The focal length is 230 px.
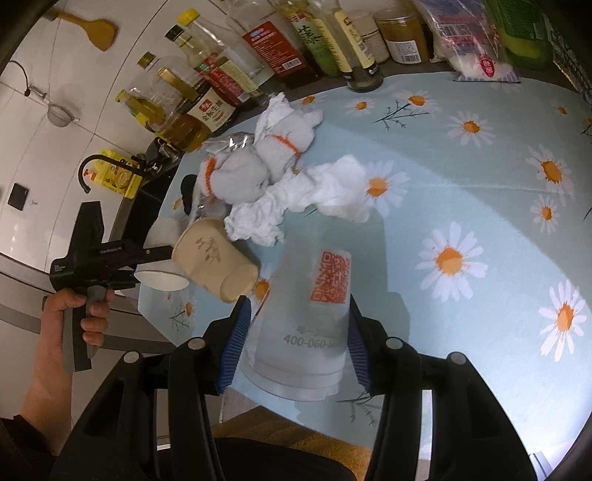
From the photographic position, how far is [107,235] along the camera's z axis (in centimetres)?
71.2

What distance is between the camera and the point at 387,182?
199 mm

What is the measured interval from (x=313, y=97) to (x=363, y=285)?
0.966ft

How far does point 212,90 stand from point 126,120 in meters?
0.45

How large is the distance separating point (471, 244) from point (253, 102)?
1.424ft

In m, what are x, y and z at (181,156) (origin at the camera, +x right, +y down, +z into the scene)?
(-0.311, -0.246, 0.542)

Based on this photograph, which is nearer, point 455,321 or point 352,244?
point 455,321

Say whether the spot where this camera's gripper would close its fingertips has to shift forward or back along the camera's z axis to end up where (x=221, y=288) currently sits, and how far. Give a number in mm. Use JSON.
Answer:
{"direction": "forward", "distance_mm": 80}

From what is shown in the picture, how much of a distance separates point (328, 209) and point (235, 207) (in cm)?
10.0

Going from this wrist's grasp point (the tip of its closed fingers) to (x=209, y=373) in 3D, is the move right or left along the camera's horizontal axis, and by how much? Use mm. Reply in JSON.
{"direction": "left", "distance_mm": 31}

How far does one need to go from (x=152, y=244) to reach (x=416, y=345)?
0.33 m

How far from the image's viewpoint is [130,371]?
0.185 feet

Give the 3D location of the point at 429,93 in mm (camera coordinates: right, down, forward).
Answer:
(166, -185, 193)

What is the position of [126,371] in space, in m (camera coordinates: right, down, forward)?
(-0.060, 0.046, 0.056)

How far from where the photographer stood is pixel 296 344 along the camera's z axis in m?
0.10

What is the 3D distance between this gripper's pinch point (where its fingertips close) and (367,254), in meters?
0.09

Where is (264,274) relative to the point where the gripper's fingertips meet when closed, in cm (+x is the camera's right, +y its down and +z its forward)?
(-3.2, -0.5, 11.7)

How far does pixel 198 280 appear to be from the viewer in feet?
0.73

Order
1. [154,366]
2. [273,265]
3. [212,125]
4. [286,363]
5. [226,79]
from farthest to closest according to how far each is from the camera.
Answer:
[212,125] > [226,79] > [273,265] > [286,363] > [154,366]

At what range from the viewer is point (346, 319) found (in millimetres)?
110

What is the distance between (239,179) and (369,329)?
18.9 cm

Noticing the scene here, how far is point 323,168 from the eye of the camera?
0.659 feet

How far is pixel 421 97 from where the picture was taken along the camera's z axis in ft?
0.65

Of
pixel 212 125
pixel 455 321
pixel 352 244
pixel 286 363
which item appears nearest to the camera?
pixel 286 363

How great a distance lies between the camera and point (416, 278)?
0.528 feet

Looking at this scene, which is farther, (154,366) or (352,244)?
(352,244)

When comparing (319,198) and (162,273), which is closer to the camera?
(319,198)
